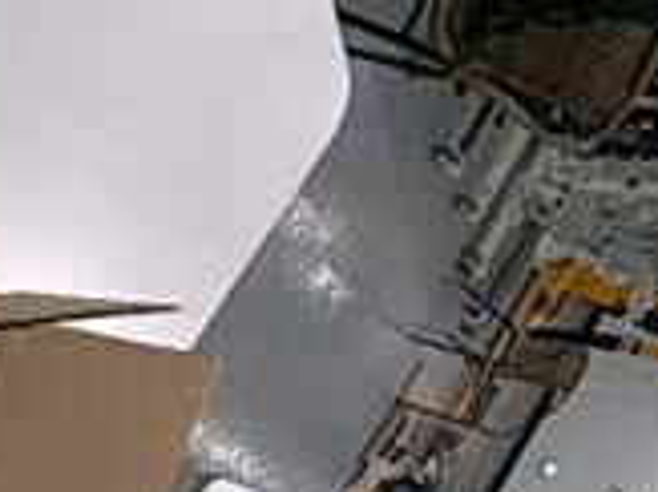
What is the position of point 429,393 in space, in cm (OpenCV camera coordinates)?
(56.1, 85.1, 506.0)

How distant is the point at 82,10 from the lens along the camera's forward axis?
0.400 meters

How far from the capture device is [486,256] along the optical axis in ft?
14.978

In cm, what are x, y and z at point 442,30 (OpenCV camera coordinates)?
(21.2, -41.9, 178.8)

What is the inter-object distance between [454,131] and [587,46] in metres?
1.451

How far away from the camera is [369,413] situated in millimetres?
4219

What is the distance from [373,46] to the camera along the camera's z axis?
8.681 ft

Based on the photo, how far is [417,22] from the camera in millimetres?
1793

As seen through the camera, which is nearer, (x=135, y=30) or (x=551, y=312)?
(x=135, y=30)

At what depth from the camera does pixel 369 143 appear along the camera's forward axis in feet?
9.542

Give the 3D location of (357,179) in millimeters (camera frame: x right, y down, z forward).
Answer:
(82, -215, 2952)

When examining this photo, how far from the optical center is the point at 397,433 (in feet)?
15.672

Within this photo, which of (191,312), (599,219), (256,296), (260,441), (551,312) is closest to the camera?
(191,312)

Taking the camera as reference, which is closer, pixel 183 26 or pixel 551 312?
pixel 183 26

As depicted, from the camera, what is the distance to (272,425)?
128.45 inches

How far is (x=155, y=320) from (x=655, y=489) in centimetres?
921.5

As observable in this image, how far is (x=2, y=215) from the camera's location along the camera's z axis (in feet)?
1.333

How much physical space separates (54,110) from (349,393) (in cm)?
353.8

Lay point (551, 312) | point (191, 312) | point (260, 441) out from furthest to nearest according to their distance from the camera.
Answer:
point (551, 312), point (260, 441), point (191, 312)

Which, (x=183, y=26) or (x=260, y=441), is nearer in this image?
(x=183, y=26)

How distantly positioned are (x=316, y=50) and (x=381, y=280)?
3.005 metres

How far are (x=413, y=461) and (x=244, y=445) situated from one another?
2.425m

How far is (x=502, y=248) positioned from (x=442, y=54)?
3.231 meters
